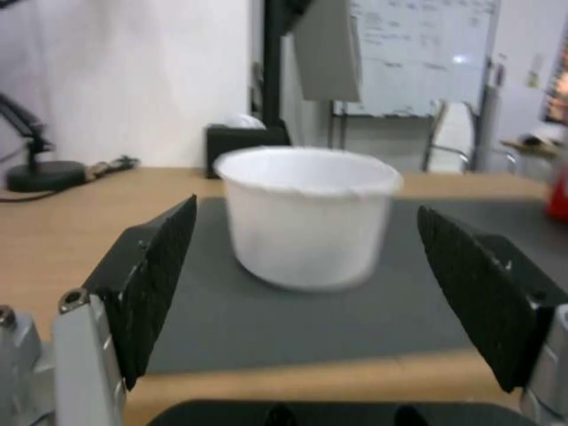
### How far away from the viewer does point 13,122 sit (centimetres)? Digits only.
58.4

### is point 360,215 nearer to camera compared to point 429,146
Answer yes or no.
yes

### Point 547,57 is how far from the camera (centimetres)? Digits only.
300.6

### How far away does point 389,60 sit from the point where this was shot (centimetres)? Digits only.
277.8

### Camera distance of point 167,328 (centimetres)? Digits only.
26.1

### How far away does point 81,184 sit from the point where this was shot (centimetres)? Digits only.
62.8

